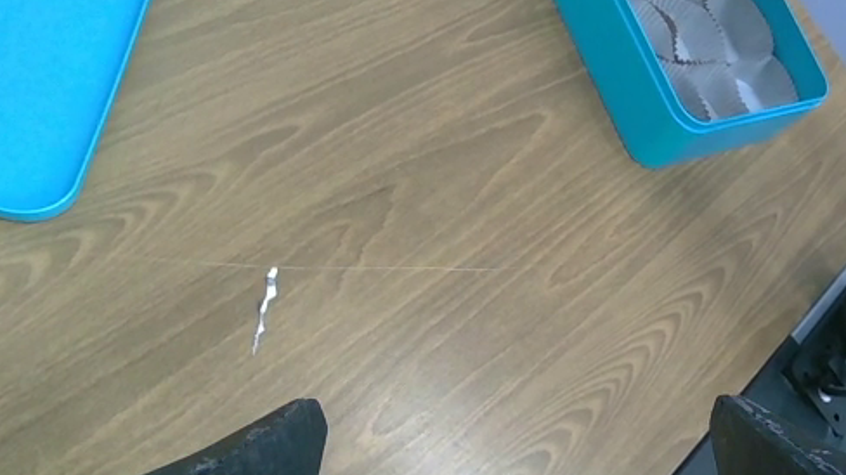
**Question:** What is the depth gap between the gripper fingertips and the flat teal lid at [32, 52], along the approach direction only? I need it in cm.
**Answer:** 24.4

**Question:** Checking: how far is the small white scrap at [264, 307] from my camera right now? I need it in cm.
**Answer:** 35.6

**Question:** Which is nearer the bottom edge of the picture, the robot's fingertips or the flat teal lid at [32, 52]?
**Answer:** the robot's fingertips

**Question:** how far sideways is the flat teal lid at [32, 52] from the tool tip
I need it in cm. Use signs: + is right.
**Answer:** -24.5

